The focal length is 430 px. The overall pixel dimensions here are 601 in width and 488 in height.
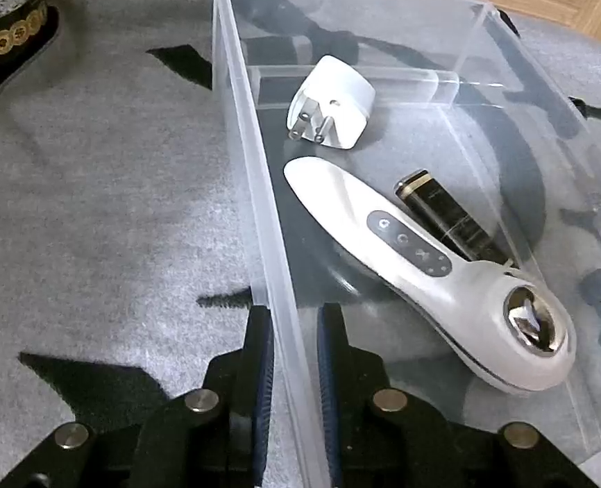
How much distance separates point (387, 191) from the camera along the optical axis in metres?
0.213

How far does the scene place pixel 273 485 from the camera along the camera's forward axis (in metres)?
0.135

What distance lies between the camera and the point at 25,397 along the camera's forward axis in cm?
13.3

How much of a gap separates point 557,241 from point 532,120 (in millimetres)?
65

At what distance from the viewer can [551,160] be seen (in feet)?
0.606

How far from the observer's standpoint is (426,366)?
16.7 centimetres

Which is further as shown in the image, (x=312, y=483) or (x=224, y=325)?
(x=224, y=325)

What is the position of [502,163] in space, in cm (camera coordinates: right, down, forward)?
(11.8, -4.5, 22.6)

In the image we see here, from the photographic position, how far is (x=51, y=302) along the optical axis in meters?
0.156

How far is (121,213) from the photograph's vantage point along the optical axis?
0.183m

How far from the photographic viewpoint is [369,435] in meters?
0.074

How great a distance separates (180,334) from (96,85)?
0.529 feet

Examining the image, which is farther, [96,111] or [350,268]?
[96,111]

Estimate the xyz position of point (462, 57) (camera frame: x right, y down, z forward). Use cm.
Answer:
(10.3, -11.5, 23.5)

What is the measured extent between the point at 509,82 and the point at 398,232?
11.6cm

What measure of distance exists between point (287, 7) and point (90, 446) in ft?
0.655

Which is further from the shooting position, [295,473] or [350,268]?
[350,268]
